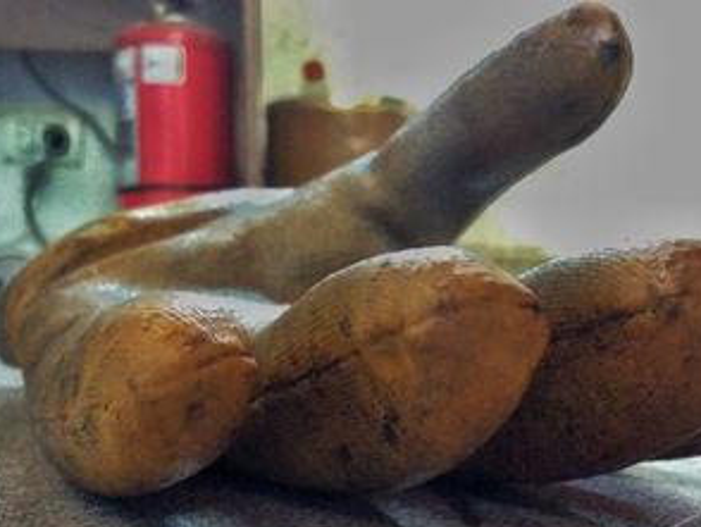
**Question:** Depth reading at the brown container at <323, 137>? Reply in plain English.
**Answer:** Somewhere near 2.88 m.

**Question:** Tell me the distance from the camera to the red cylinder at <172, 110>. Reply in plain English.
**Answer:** The depth is 2.86 m.

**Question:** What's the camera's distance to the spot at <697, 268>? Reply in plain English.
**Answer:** About 1.43 m.

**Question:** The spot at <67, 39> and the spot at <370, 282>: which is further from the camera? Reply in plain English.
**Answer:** The more distant is the spot at <67, 39>.

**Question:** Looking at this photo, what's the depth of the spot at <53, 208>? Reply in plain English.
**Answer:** Approximately 3.05 m.

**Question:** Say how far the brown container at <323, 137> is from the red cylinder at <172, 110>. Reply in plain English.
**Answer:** Roughly 0.25 m.

